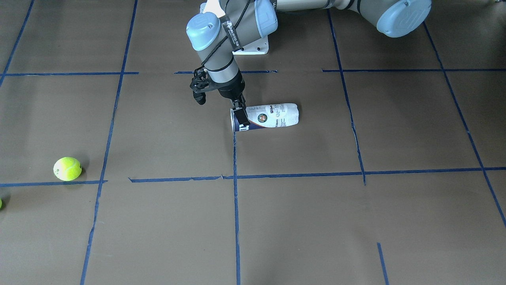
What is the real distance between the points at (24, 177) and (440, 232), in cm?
122.6
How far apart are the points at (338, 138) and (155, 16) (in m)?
0.853
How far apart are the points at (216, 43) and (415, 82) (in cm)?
80.3
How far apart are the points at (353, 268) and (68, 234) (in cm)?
78.6
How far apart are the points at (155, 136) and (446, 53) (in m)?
1.143
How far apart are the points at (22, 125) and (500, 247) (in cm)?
148.9
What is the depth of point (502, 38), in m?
1.128
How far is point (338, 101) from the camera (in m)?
0.963
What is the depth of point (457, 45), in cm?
109.7
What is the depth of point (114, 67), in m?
0.975
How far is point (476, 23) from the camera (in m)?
1.155
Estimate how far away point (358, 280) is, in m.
0.726
